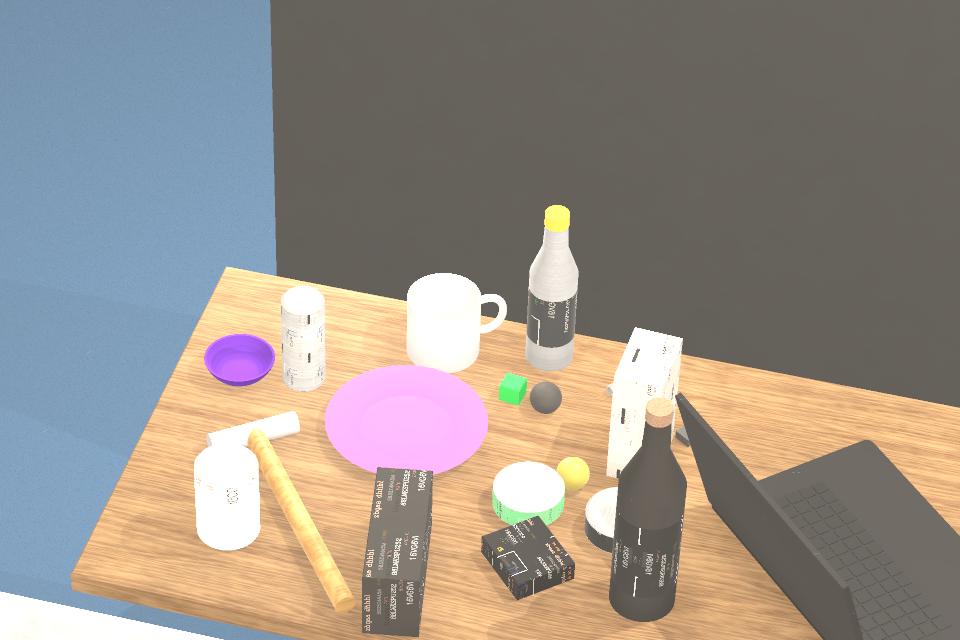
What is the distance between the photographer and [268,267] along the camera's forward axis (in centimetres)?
486.7

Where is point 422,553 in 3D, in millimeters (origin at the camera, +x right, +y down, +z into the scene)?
(-64, 262, 3286)

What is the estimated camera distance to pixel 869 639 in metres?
3.31

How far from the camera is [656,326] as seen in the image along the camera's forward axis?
398.7cm

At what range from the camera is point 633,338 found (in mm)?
3460

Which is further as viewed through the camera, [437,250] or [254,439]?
[437,250]

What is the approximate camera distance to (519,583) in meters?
3.35

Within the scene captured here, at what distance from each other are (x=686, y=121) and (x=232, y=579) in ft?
2.84

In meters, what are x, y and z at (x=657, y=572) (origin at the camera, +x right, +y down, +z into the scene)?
(0.199, 0.283, 3.291)

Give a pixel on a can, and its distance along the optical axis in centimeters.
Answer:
(227,496), 334.5 centimeters

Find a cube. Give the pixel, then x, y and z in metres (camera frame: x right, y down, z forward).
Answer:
(513, 389), at (0.041, 0.085, 3.591)

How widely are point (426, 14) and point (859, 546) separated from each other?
891mm

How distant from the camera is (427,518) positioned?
3328mm

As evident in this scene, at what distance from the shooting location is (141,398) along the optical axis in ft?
15.16

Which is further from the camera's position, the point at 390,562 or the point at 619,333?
the point at 619,333

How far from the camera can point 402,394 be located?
3.61 m

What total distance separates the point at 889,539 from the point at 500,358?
1.813ft

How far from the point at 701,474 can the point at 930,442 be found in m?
0.33
